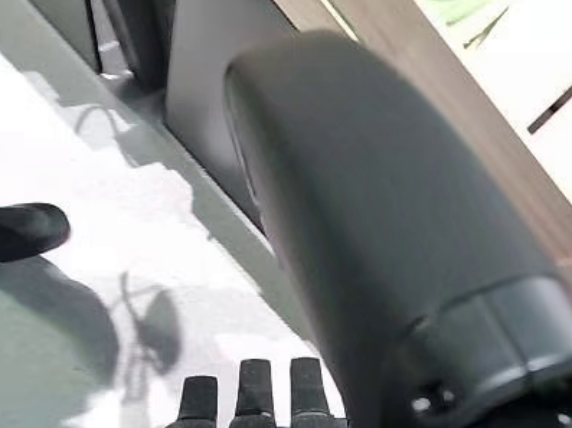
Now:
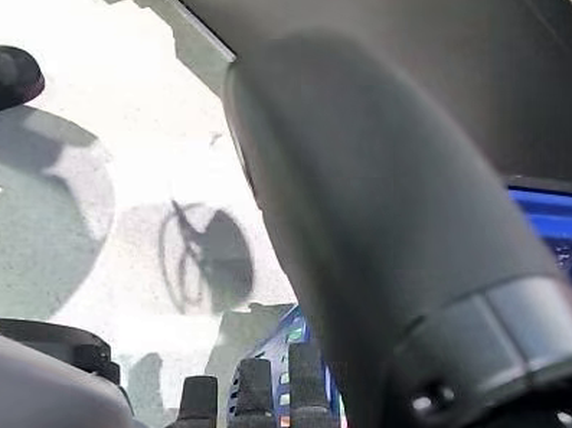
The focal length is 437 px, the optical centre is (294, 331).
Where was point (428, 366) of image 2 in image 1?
on the gripper
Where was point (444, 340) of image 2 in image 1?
on the gripper
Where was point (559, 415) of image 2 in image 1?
on the gripper
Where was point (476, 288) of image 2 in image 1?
on the gripper
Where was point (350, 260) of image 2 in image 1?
on the gripper
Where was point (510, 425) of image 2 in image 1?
on the gripper
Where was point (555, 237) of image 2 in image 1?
out of view
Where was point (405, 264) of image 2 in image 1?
on the gripper
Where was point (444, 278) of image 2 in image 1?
on the gripper
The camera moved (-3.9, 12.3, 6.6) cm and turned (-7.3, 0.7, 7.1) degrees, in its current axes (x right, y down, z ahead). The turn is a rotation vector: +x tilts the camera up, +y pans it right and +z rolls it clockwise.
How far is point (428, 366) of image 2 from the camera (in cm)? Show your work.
In image 1: it moves with the camera, so can't triangulate
Estimated depth ≈ 5.5 cm
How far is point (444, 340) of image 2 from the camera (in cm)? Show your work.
In image 1: it moves with the camera, so can't triangulate
Estimated depth ≈ 5.4 cm
